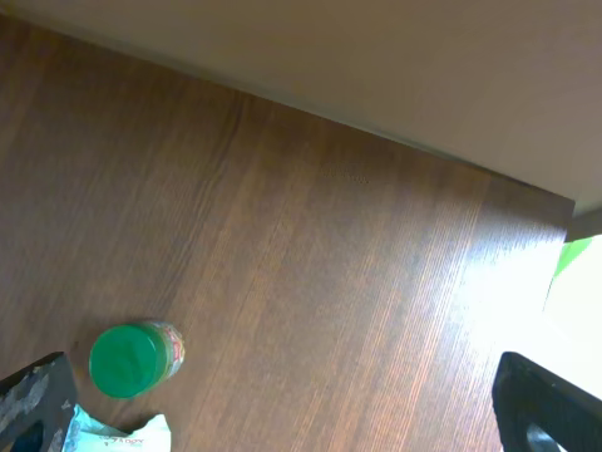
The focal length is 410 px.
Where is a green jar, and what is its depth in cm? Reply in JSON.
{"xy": [138, 349], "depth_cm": 37.2}
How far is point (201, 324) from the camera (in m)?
0.456
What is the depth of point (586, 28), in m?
0.244
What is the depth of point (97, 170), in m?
0.494
